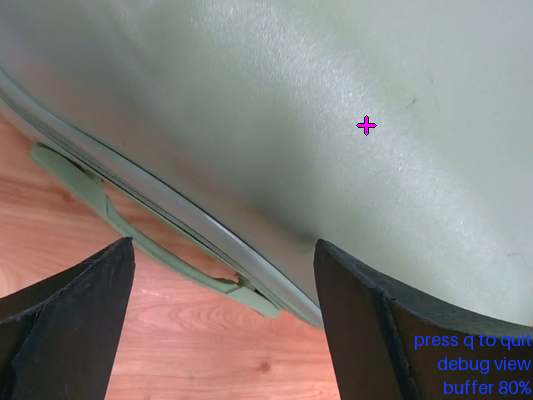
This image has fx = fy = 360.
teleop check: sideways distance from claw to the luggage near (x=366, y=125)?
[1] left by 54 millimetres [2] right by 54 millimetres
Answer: 2
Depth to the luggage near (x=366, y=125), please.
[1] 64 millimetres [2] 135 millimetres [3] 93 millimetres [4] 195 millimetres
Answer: 2
